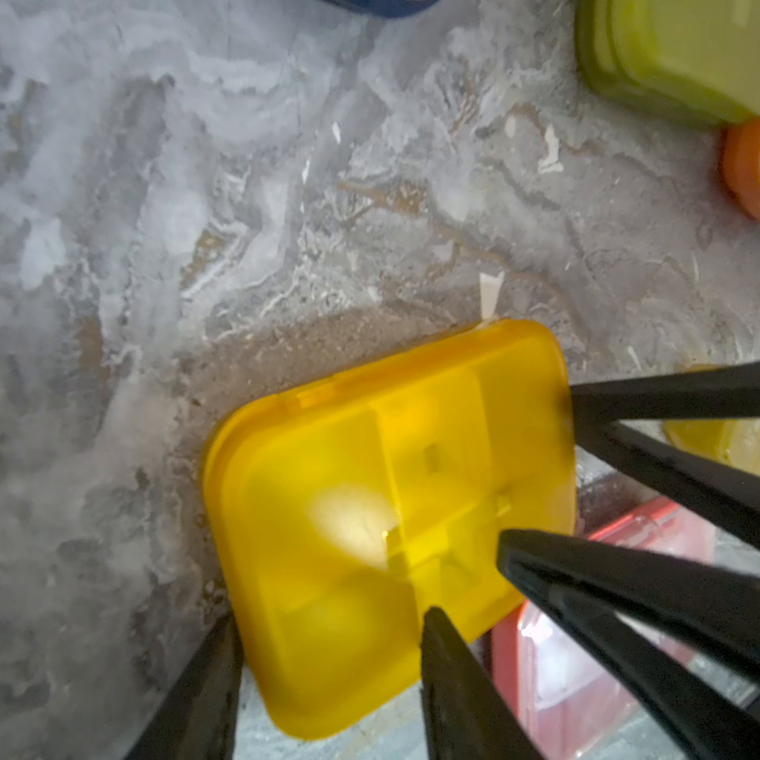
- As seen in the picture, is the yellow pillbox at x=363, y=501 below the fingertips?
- No
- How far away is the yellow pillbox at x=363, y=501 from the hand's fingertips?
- Roughly 3 cm
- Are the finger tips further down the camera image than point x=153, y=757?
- No
